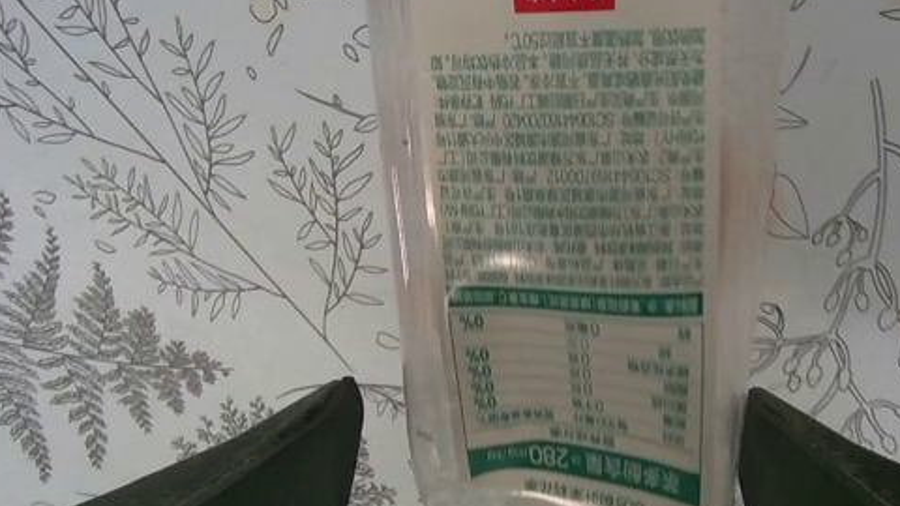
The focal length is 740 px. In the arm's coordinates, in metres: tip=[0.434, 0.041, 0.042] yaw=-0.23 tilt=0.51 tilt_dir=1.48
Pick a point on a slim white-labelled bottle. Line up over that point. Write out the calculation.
Slim white-labelled bottle: at (569, 197)
Going straight down, the gripper lands at: (544, 401)
Offset right in the picture ≈ 0.007 m
Offset up in the picture ≈ 0.050 m
Picture right, in the arm's axes = (cos(yaw), sin(yaw)) = (cos(-0.23), sin(-0.23)) = (0.974, -0.228)
Picture up, in the arm's axes = (-sin(yaw), cos(yaw)) = (0.228, 0.974)
Move = offset right * picture right + offset up * picture up = 0.007 * (0.974, -0.228) + 0.050 * (0.228, 0.974) = (0.018, 0.047) m
Target = tip + move = (0.434, 0.041) + (0.018, 0.047) = (0.452, 0.088) m
Length of the move = sqrt(0.018^2 + 0.047^2) = 0.050 m
Already lined up (within 0.02 m)? 0.050 >= 0.02, so no
